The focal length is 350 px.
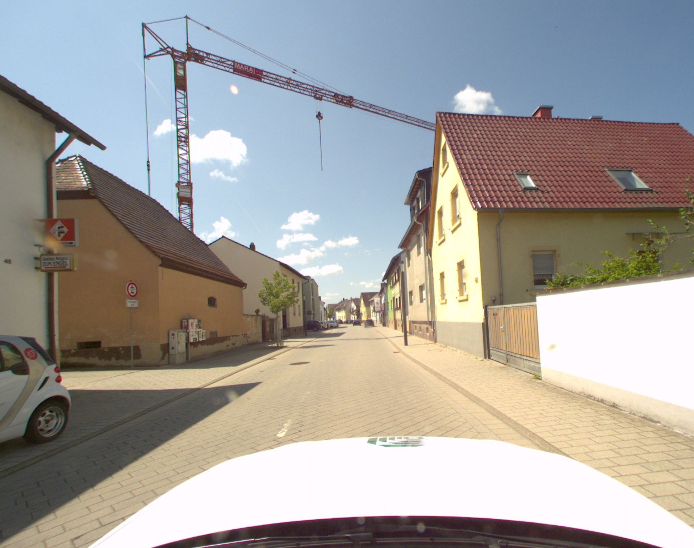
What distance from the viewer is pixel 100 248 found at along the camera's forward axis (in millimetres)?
15123

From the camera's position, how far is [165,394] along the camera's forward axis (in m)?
8.54

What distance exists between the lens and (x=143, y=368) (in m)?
13.9

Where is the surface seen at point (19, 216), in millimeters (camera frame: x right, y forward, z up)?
(-7616, 9472, 1275)

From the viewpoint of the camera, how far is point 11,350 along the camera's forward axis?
520cm

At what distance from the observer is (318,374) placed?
9689 millimetres

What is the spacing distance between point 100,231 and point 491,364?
608 inches

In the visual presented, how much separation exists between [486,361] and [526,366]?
234cm

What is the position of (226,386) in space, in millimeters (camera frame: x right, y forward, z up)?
(-2966, 9024, -2825)

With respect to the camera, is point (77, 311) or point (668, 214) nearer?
point (668, 214)

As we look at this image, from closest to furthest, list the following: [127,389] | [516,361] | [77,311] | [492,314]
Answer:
[516,361], [127,389], [492,314], [77,311]

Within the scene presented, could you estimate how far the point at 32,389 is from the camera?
5.29 metres

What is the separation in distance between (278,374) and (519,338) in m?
6.79

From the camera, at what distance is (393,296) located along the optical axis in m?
41.8

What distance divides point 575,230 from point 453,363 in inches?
250

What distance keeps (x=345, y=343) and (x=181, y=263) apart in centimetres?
1061

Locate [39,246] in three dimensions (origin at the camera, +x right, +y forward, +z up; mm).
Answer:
(-7480, 9789, 606)

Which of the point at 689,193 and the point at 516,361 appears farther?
the point at 516,361

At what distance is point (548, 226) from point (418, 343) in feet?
31.5

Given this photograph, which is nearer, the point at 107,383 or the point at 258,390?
the point at 258,390

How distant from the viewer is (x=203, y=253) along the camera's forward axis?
22.7 meters

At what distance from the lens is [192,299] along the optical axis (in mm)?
17577

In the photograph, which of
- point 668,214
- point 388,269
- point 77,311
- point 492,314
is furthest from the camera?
point 388,269
